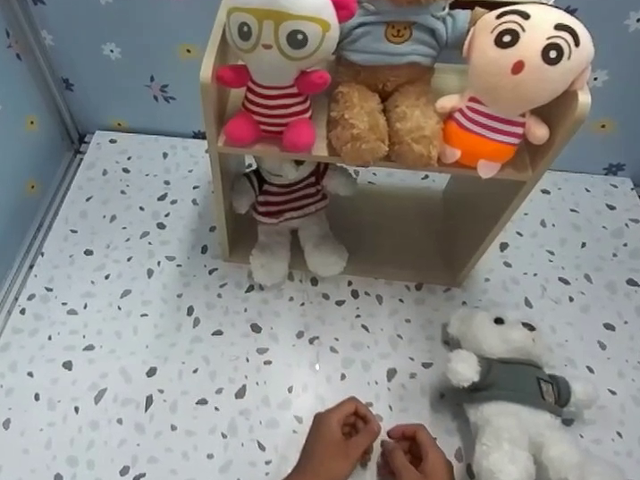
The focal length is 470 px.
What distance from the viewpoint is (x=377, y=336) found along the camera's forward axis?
0.777 meters

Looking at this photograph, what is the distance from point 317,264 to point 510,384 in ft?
1.026

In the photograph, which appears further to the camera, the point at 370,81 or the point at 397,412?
the point at 397,412

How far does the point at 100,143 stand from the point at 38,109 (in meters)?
0.138

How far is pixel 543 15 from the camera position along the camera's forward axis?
481mm

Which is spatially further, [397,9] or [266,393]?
[266,393]

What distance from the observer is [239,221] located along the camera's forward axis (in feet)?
2.654

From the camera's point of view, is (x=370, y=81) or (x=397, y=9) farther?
(x=370, y=81)

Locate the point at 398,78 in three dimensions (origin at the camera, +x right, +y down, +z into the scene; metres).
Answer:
(0.093, -0.195, 0.575)

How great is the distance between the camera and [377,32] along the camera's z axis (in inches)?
21.23

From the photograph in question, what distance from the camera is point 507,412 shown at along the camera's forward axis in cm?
64.5

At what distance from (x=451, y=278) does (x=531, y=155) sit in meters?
0.292

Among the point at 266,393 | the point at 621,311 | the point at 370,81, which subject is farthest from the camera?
the point at 621,311

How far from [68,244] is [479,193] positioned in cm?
76.9

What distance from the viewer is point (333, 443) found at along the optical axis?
619mm

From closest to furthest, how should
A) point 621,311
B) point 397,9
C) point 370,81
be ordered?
1. point 397,9
2. point 370,81
3. point 621,311

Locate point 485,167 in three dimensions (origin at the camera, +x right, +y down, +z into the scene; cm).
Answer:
(18.7, -8.4, 56.6)

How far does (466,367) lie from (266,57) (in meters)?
0.466

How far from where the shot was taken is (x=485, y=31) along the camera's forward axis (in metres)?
0.501

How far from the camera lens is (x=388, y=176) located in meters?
0.961

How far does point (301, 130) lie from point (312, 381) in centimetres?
38.6

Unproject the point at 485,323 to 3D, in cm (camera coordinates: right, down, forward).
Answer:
(23.3, 11.8, 72.0)

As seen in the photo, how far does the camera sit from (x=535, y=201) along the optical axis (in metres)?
0.958
